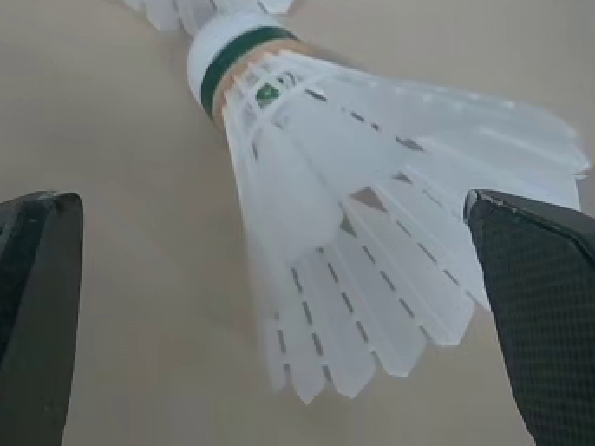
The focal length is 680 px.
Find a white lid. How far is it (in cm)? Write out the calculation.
Position in the image: (224, 26)
Edges: (188, 73), (258, 13)
Size in pixels = √((258 − 188)² + (73 − 13)²) = 92 px
True size ≈ 2.0 cm
Depth = focal length × true size ÷ size in pixels = 680 × 2.0 ÷ 92 = 14.8 cm
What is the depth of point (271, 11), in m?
0.17
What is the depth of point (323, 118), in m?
0.13
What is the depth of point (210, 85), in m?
0.14
